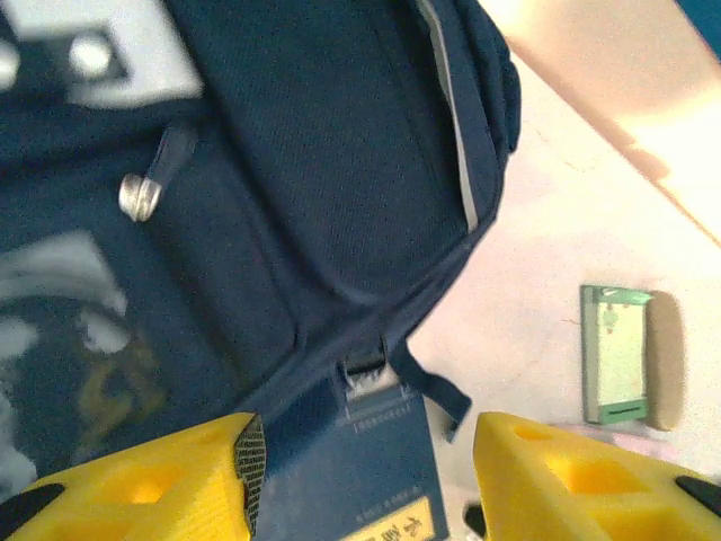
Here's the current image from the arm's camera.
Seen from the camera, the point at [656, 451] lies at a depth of 19.0 inches.
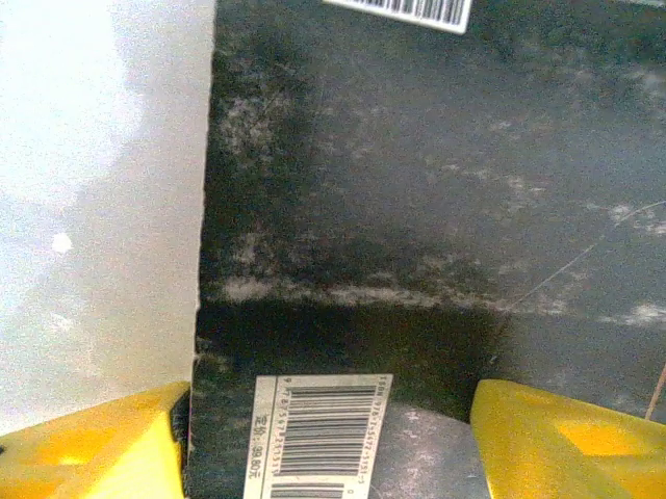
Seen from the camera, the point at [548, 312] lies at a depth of 3.4 inches.
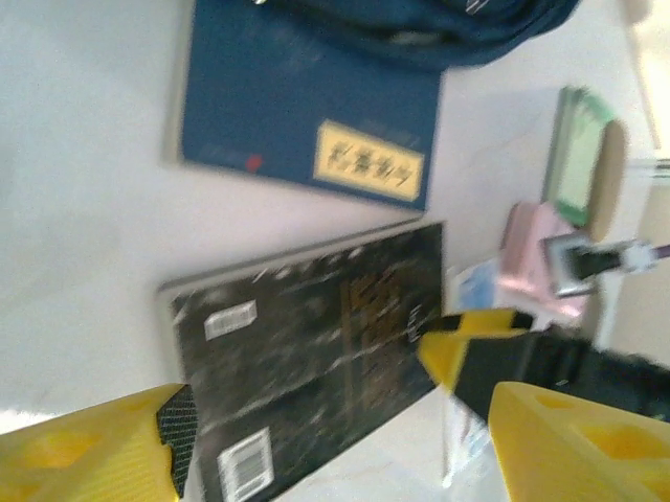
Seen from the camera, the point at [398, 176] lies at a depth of 10.9 inches.
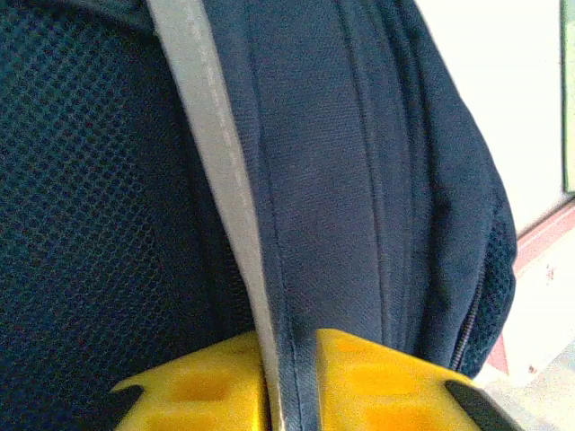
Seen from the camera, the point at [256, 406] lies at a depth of 2.4 inches.
